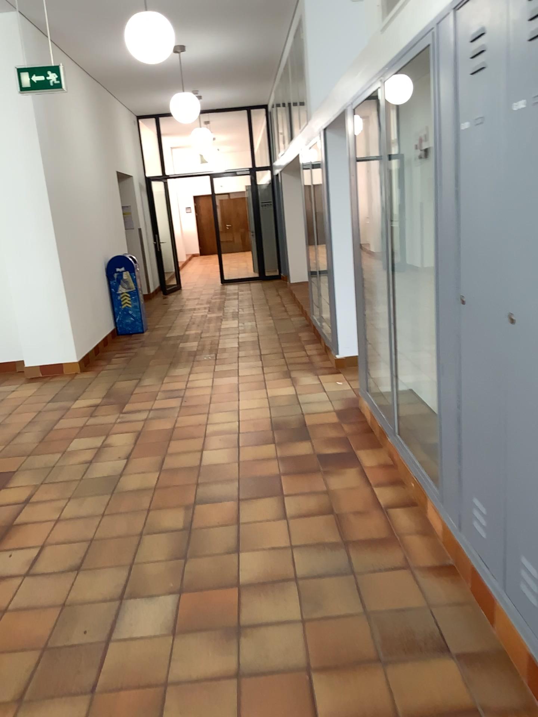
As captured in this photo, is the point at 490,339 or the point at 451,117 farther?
the point at 451,117

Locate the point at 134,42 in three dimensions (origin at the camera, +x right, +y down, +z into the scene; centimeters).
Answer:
(-106, -245, 474)

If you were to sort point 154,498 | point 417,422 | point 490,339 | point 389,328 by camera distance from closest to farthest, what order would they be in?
point 490,339 → point 154,498 → point 417,422 → point 389,328

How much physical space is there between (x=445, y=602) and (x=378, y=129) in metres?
2.88

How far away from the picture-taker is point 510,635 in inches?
78.9

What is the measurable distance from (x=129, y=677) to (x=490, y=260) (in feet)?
6.20

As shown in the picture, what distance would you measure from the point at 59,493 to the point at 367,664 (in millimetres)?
2216

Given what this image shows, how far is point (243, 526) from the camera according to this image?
302 centimetres

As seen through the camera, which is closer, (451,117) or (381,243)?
(451,117)

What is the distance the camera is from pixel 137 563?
9.12ft

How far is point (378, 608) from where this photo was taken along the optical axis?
2340mm

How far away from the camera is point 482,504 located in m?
2.22

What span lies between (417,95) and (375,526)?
93.5 inches

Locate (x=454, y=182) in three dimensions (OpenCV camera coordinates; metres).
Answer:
(0.68, -0.62, 2.19)

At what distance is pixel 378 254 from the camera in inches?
162

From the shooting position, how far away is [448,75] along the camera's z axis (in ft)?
6.94

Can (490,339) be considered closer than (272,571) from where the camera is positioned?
Yes

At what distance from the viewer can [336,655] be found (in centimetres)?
212

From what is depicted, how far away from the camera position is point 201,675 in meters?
2.08

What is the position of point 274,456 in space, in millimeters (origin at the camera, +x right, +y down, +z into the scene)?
(44, 681, 3834)

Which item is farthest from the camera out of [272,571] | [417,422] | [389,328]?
[389,328]

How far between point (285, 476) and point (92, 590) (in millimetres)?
1322

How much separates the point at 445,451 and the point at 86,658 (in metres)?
1.65
